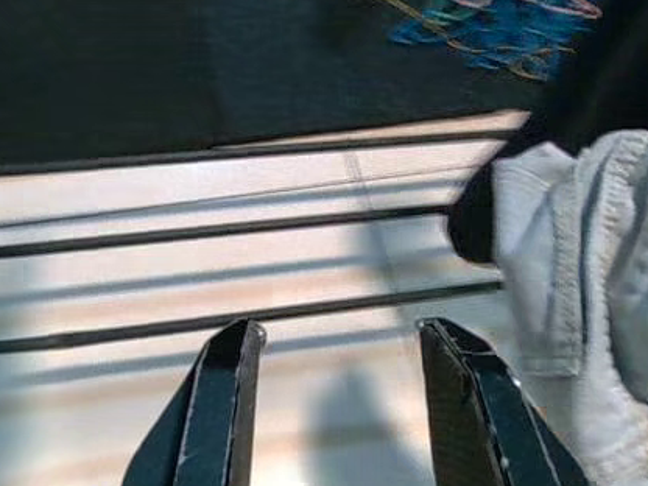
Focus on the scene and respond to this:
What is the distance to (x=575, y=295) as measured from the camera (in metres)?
0.310

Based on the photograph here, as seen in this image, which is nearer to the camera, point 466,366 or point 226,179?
point 466,366

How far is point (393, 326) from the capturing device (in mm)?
834

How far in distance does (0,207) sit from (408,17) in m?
0.723

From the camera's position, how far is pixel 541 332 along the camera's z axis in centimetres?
32.1

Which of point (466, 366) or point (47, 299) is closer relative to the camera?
point (466, 366)

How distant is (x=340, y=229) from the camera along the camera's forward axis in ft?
2.936

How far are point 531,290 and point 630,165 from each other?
0.252ft

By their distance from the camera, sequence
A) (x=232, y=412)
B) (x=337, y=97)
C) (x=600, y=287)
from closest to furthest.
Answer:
(x=232, y=412) → (x=600, y=287) → (x=337, y=97)

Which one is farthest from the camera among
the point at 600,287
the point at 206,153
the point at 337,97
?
the point at 337,97

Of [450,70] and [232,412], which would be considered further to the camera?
[450,70]

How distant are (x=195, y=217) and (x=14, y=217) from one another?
0.782 ft

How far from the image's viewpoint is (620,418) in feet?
0.832

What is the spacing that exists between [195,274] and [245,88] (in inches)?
12.77

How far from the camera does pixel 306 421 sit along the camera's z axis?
759mm

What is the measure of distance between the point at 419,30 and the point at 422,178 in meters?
0.297

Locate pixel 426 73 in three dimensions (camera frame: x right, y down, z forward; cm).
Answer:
(16.6, -27.4, 104.3)

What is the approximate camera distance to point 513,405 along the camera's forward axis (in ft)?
0.273

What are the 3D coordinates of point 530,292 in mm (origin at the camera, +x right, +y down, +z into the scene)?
(106, 25, 329)

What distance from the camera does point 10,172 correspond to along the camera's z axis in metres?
0.714

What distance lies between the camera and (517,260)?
0.339m

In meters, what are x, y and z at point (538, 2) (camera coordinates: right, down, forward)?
(0.380, -0.427, 1.144)

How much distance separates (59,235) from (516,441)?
2.740 feet
